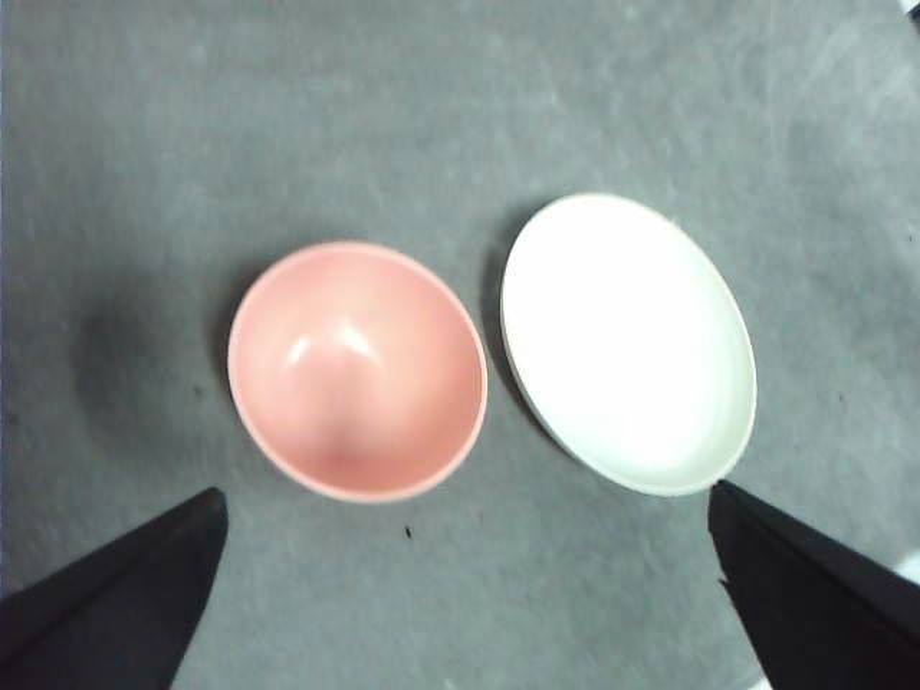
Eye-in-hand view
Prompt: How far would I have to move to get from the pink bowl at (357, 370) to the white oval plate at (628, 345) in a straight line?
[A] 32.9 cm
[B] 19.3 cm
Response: [B] 19.3 cm

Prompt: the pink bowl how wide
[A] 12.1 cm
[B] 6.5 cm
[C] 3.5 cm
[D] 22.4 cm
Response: [A] 12.1 cm

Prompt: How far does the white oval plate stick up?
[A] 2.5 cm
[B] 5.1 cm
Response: [A] 2.5 cm

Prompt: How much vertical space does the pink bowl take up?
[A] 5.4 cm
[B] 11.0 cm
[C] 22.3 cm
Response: [A] 5.4 cm

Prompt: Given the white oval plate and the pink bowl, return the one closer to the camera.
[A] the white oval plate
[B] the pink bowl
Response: [B] the pink bowl

